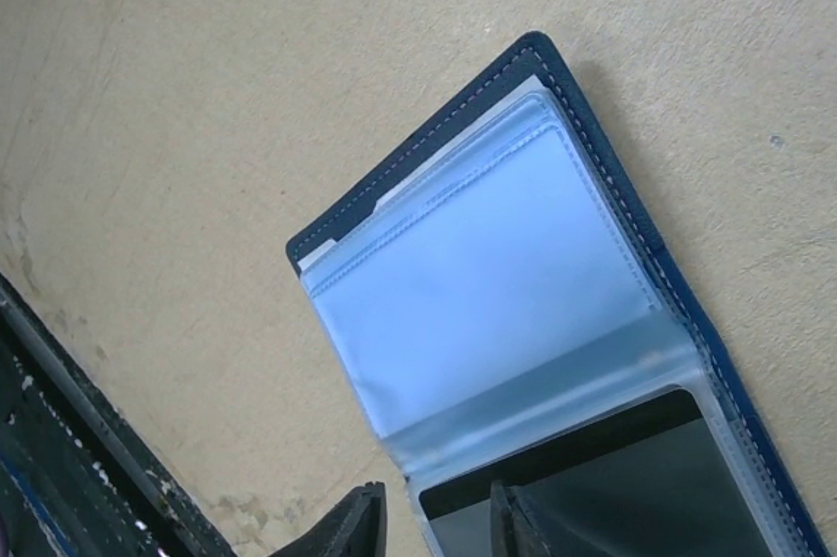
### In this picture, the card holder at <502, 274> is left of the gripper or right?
Right for the card holder at <502, 274>.

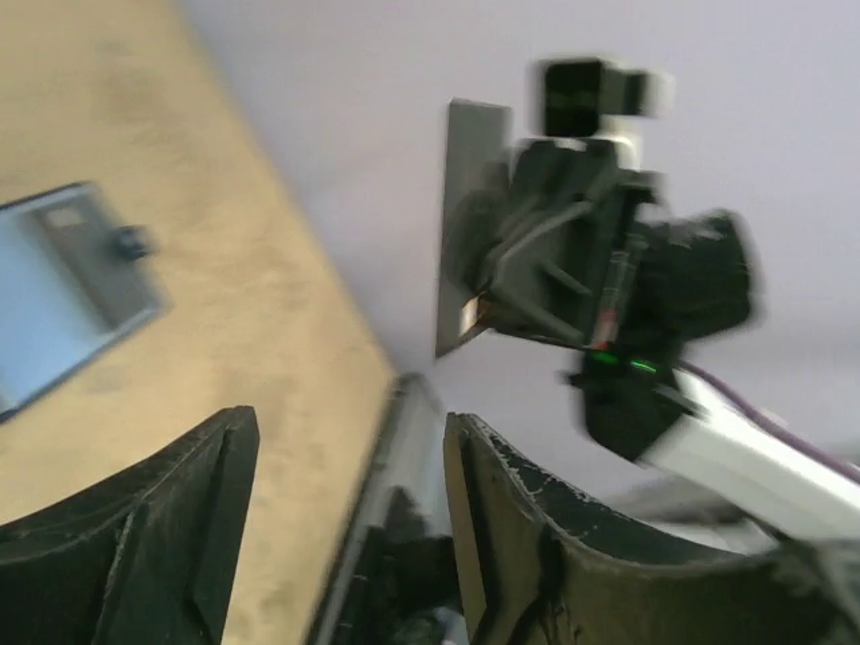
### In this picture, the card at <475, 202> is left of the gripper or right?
Right for the card at <475, 202>.

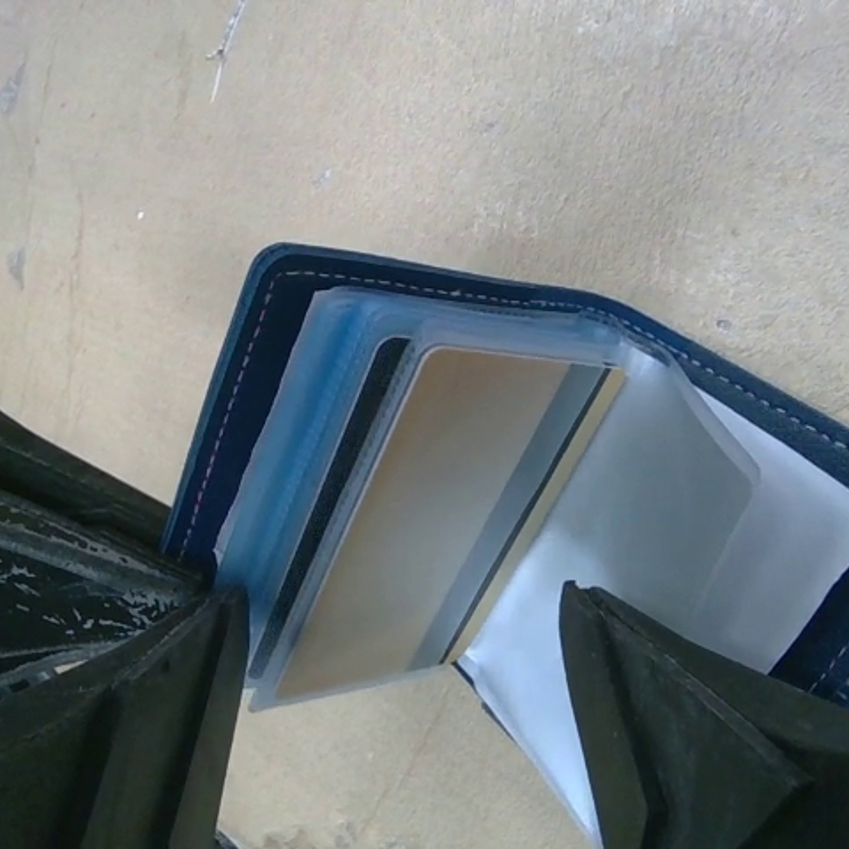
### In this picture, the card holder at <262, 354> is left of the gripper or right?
Left for the card holder at <262, 354>.

